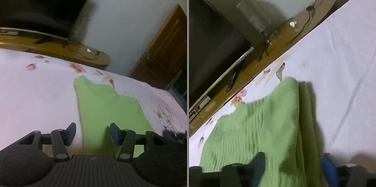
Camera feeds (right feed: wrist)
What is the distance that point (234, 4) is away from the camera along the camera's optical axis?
104.4 cm

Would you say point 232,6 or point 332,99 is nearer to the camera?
point 332,99

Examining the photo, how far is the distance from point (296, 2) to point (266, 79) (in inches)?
32.28

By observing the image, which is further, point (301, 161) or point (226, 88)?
point (226, 88)

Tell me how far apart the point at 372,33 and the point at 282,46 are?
580mm

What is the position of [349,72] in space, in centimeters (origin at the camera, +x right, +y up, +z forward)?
(9.9, 3.3, 27.6)

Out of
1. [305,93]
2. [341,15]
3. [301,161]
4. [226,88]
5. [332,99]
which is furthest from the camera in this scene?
[226,88]

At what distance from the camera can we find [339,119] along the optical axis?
0.747ft

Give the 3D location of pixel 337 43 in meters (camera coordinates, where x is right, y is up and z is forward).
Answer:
(0.106, 0.098, 0.354)

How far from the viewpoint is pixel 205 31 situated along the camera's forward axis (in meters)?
0.866

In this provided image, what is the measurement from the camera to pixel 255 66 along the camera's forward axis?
914 millimetres

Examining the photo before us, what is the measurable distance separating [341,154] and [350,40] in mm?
225

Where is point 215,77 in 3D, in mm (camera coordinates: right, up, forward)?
(-363, 94, 1006)

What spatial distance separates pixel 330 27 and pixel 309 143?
1.022 feet

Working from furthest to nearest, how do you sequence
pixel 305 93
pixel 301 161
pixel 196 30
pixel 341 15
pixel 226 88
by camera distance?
1. pixel 226 88
2. pixel 196 30
3. pixel 341 15
4. pixel 305 93
5. pixel 301 161

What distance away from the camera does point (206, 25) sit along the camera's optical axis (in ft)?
2.787

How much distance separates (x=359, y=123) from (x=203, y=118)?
957 millimetres

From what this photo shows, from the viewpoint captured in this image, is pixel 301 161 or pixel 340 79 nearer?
pixel 301 161

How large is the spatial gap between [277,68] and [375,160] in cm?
34.5

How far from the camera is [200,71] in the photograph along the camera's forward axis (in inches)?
38.40

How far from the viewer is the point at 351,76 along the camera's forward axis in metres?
0.266

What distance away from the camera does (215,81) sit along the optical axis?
3.337 ft

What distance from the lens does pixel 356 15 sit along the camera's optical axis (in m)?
0.384
